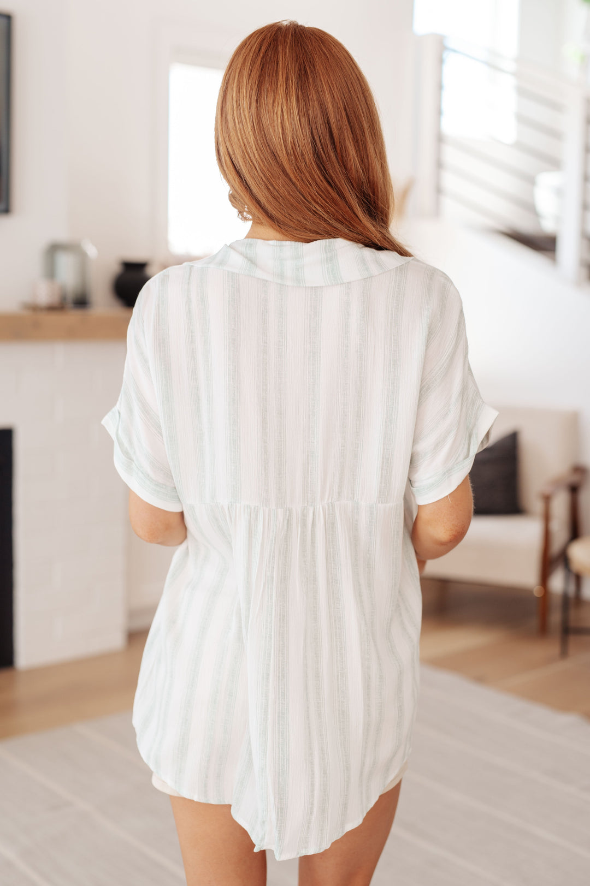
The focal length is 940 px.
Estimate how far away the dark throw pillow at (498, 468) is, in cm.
420.3
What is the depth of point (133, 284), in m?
3.70
